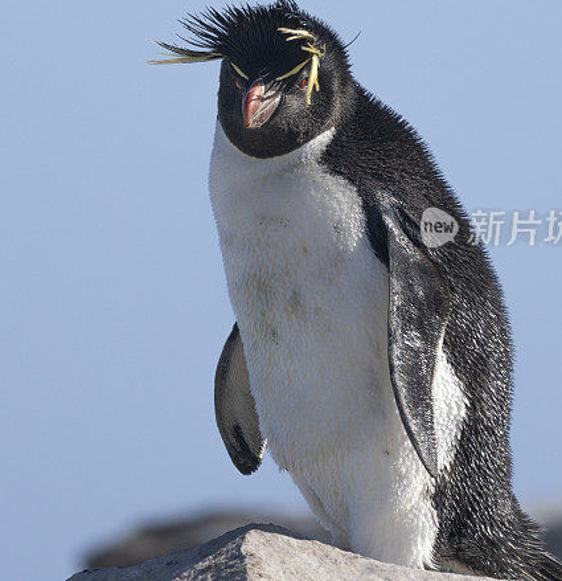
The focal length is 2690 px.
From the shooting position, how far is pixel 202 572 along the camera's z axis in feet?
23.7

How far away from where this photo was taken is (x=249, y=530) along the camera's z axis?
24.4 feet

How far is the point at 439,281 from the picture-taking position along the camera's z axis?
863 cm

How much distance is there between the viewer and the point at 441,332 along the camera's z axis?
8.47m

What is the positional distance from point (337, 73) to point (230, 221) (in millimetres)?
622

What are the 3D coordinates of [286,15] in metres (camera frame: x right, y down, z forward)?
(0.02, -0.92, 9.03)

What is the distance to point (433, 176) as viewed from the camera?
9.37 meters

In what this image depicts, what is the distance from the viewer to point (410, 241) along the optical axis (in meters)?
8.66

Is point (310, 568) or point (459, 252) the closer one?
point (310, 568)

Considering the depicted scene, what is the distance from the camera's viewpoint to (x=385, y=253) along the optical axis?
8656mm

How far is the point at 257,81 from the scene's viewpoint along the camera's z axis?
28.7ft

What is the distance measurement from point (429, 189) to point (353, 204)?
1.74ft

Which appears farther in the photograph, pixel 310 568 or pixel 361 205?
pixel 361 205

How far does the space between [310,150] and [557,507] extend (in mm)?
25608

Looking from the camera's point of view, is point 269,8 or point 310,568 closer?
point 310,568

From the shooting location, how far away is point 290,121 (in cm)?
881

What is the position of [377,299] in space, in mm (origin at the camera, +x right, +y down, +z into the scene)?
(308, 29, 8619)

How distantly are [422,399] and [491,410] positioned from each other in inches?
32.8

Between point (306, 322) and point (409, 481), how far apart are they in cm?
61

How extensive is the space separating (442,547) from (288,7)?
1.94m

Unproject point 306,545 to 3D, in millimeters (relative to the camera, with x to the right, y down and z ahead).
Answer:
(69, 705, 7474)
